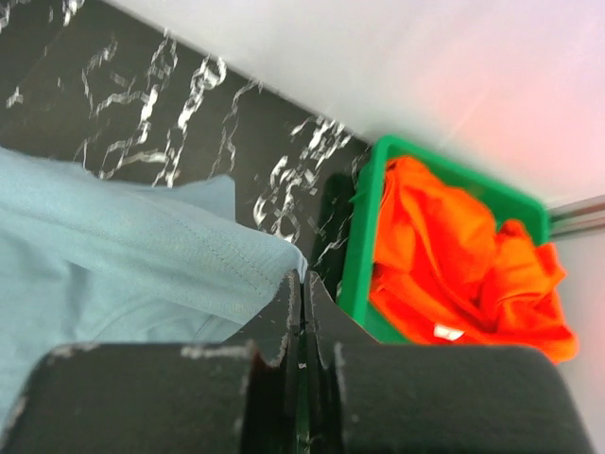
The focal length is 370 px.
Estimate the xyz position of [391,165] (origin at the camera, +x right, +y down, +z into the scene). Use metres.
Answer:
(0.090, -0.070, 0.390)

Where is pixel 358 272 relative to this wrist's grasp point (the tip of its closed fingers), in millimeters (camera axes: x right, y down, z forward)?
(48, 18, 181)

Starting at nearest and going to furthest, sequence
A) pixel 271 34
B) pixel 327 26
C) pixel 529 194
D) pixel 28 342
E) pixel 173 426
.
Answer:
pixel 173 426
pixel 28 342
pixel 327 26
pixel 271 34
pixel 529 194

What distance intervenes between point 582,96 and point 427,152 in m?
0.14

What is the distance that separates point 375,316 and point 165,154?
0.26 metres

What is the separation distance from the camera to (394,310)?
1.238ft

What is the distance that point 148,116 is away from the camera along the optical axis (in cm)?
34.5

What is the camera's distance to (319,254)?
0.38 meters

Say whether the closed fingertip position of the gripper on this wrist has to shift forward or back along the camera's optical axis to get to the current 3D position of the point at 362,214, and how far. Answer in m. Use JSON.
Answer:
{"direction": "forward", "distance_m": 0.217}

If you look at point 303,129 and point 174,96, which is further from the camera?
point 303,129

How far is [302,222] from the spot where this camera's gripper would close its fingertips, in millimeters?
237

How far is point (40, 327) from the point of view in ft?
0.63

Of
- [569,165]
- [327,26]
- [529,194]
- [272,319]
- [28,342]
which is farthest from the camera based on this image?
[529,194]

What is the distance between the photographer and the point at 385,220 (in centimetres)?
37.8

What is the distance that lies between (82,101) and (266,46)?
173mm

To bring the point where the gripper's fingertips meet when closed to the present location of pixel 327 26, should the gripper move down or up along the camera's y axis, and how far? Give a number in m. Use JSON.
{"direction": "up", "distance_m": 0.192}

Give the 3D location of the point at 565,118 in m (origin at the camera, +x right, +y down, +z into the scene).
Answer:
(0.230, -0.100, 0.325)

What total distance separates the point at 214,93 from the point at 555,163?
1.176ft

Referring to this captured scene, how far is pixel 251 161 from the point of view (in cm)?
37.6

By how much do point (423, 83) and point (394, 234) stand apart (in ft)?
0.48

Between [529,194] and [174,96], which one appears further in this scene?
[529,194]

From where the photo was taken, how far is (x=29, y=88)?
31.0cm

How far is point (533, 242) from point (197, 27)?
434 millimetres

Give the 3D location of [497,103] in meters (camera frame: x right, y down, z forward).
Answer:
(0.173, -0.115, 0.331)

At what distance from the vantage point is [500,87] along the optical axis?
31.4cm

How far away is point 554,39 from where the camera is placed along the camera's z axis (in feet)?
0.86
